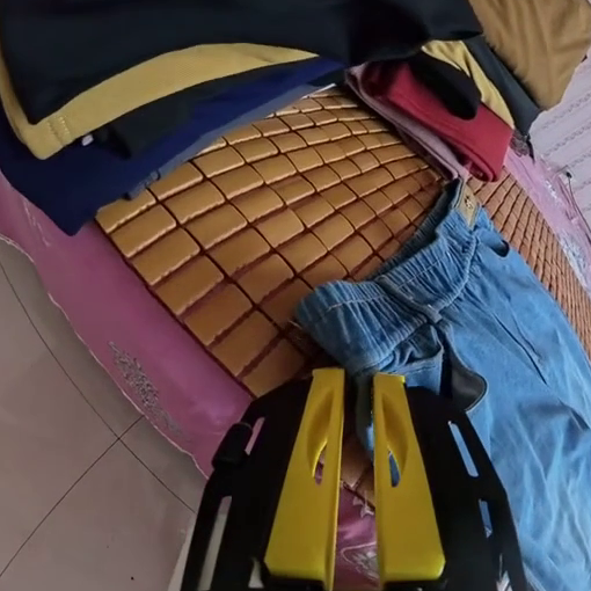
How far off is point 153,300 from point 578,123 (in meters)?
2.450

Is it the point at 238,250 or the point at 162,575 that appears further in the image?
the point at 162,575

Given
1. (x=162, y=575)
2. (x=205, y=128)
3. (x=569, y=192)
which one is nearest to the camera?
(x=205, y=128)

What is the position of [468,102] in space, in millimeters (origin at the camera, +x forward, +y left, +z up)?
(365, -211, 272)

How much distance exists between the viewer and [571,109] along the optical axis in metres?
1.416

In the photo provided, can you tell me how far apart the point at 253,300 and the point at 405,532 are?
0.624 ft

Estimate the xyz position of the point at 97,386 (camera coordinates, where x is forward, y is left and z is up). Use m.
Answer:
(0.651, 0.448, -0.175)

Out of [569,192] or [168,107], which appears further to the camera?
[569,192]

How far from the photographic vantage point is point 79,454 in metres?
0.563

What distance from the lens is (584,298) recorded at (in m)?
0.731

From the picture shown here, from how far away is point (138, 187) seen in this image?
0.736 ft

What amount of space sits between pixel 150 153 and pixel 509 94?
49.0 cm

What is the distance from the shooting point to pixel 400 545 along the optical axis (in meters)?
0.053

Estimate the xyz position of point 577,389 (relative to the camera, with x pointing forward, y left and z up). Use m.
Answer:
(0.415, -0.495, -0.145)

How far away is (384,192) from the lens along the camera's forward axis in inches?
14.70

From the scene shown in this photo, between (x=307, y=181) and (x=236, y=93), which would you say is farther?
(x=307, y=181)

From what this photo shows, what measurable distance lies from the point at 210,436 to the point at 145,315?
4.11 inches

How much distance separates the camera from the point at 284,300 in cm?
24.2

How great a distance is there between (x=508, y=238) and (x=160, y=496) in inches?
34.38

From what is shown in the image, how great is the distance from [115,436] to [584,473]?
89.4 cm

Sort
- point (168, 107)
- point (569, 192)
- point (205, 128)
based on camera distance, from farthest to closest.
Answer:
1. point (569, 192)
2. point (205, 128)
3. point (168, 107)

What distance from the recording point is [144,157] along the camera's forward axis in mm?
209

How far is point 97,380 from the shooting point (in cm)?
65.7
